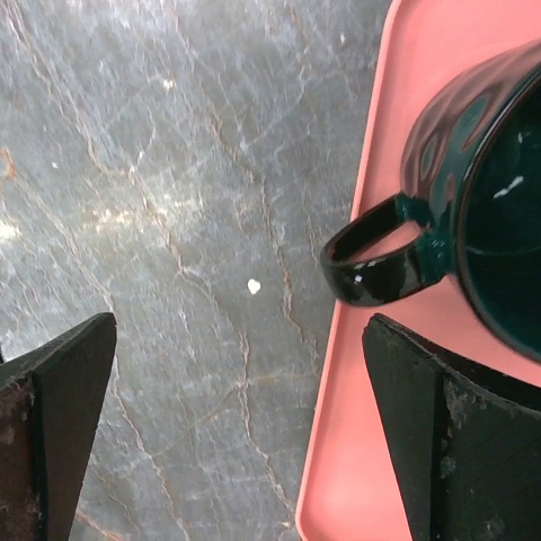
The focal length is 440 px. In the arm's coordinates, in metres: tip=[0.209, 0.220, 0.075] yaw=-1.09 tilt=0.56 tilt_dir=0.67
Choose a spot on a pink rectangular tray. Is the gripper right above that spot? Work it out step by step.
Pink rectangular tray: pixel (434, 38)
Going straight down, the gripper lands at: (254, 263)
Gap right in the image ≈ 0.069 m
Gap up in the image ≈ 0.094 m
Image right, in the arm's axes = (cos(yaw), sin(yaw)) = (cos(-1.09), sin(-1.09)) = (0.462, -0.887)
Image up, in the arm's axes = (-sin(yaw), cos(yaw)) = (0.887, 0.462)
Move = gap right × image right + gap up × image up = 0.069 × (0.462, -0.887) + 0.094 × (0.887, 0.462) = (0.115, -0.018) m
Target = tip + move = (0.209, 0.220) + (0.115, -0.018) = (0.324, 0.202) m
Length of the move = √(0.115² + (-0.018)²) = 0.116 m
Lined up (within 0.02 m)? 0.116 ≥ 0.02, so no
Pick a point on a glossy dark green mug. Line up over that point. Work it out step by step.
Glossy dark green mug: pixel (505, 162)
Going straight down, the gripper lands at: (254, 263)
Gap right in the image ≈ 0.101 m
Gap up in the image ≈ 0.049 m
Image right, in the arm's axes = (cos(yaw), sin(yaw)) = (cos(-1.09), sin(-1.09)) = (0.462, -0.887)
Image up, in the arm's axes = (-sin(yaw), cos(yaw)) = (0.887, 0.462)
Move = gap right × image right + gap up × image up = 0.101 × (0.462, -0.887) + 0.049 × (0.887, 0.462) = (0.090, -0.067) m
Target = tip + move = (0.209, 0.220) + (0.090, -0.067) = (0.299, 0.153) m
Length of the move = √(0.090² + (-0.067)²) = 0.112 m
Lined up already (within 0.02 m)? 0.112 ≥ 0.02, so no
